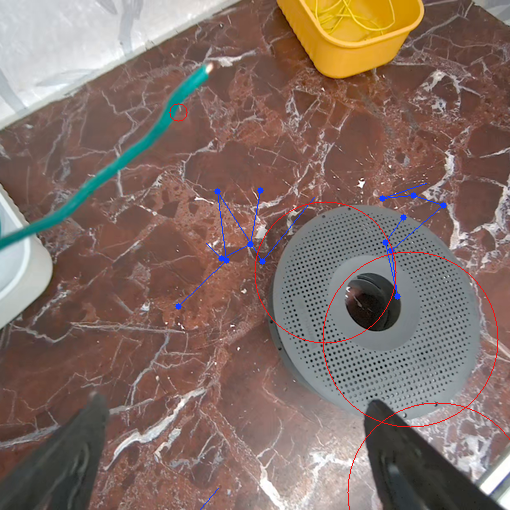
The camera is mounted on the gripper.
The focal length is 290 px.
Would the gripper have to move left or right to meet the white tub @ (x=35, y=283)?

left

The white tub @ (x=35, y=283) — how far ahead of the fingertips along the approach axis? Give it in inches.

9.0 in

